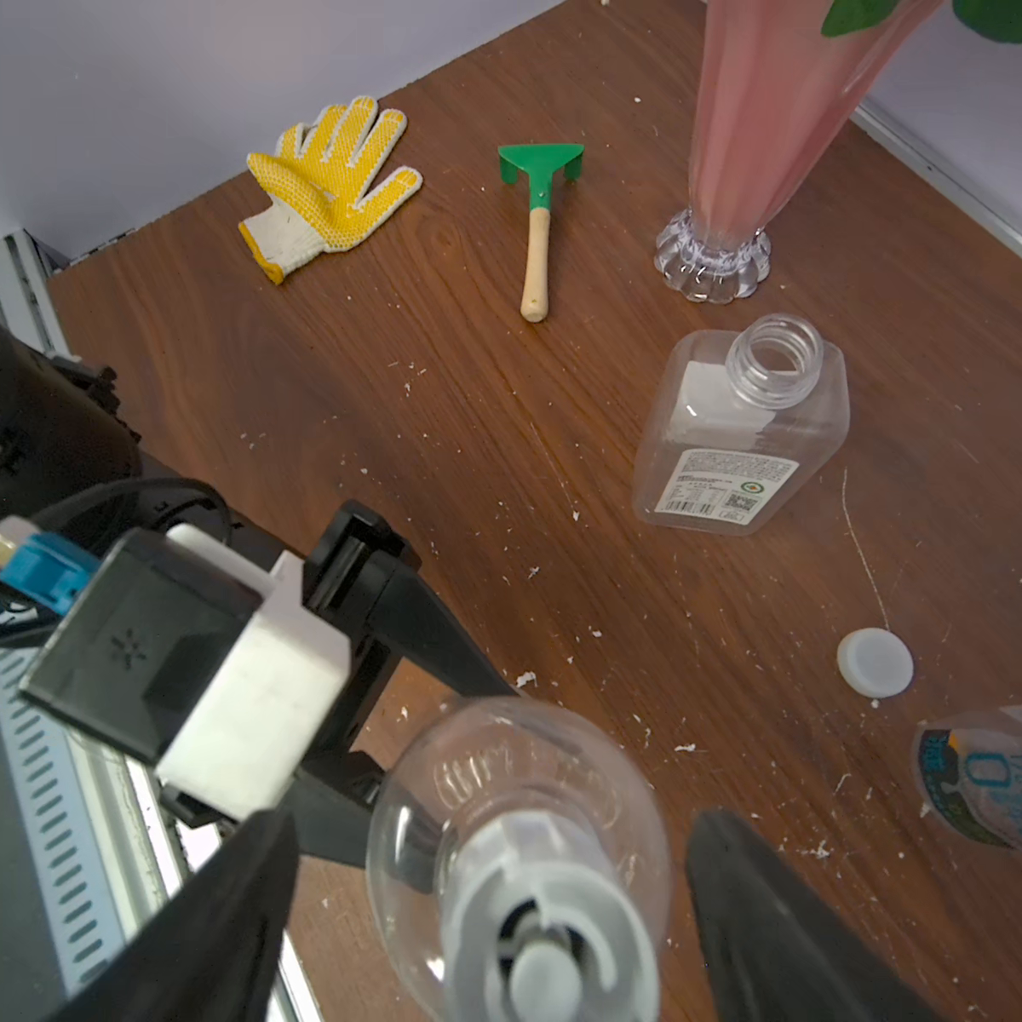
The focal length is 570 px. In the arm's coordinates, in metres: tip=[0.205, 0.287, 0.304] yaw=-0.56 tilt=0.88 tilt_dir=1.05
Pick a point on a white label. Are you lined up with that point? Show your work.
White label: pixel (725, 484)
Going straight down, the gripper lands at: (490, 804)
Error right in the picture ~ 0.142 m
Error up in the picture ~ 0.165 m
Picture right, in the arm's axes = (cos(yaw), sin(yaw)) = (cos(-0.56), sin(-0.56)) = (0.847, -0.531)
Picture up, in the arm's axes = (-sin(yaw), cos(yaw)) = (0.531, 0.847)
Move = error right * picture right + error up * picture up = 0.142 * (0.847, -0.531) + 0.165 * (0.531, 0.847) = (0.208, 0.064) m
Goal = tip + move = (0.205, 0.287) + (0.208, 0.064) = (0.413, 0.351) m
Length of the move = sqrt(0.208**2 + 0.064**2) = 0.218 m
Lined up (within 0.02 m)? 0.218 >= 0.02, so no
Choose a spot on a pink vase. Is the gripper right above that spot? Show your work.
Pink vase: pixel (788, 79)
Going straight down, the gripper lands at: (490, 804)
Error right in the picture ~ 0.168 m
Error up in the picture ~ 0.342 m
Picture right, in the arm's axes = (cos(yaw), sin(yaw)) = (cos(-0.56), sin(-0.56)) = (0.847, -0.531)
Picture up, in the arm's axes = (-sin(yaw), cos(yaw)) = (0.531, 0.847)
Move = error right * picture right + error up * picture up = 0.168 * (0.847, -0.531) + 0.342 * (0.531, 0.847) = (0.324, 0.200) m
Goal = tip + move = (0.205, 0.287) + (0.324, 0.200) = (0.529, 0.487) m
Length of the move = sqrt(0.324**2 + 0.200**2) = 0.381 m
Lined up (within 0.02 m)? 0.381 >= 0.02, so no
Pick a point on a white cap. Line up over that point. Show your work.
White cap: pixel (873, 654)
Going straight down, the gripper lands at: (490, 804)
Error right in the picture ~ 0.249 m
Error up in the picture ~ 0.085 m
Picture right, in the arm's axes = (cos(yaw), sin(yaw)) = (cos(-0.56), sin(-0.56)) = (0.847, -0.531)
Picture up, in the arm's axes = (-sin(yaw), cos(yaw)) = (0.531, 0.847)
Move = error right * picture right + error up * picture up = 0.249 * (0.847, -0.531) + 0.085 * (0.531, 0.847) = (0.256, -0.060) m
Goal = tip + move = (0.205, 0.287) + (0.256, -0.060) = (0.461, 0.227) m
Length of the move = sqrt(0.256**2 + (-0.060)**2) = 0.263 m
Lined up before the move (within 0.02 m)? 0.263 >= 0.02, so no
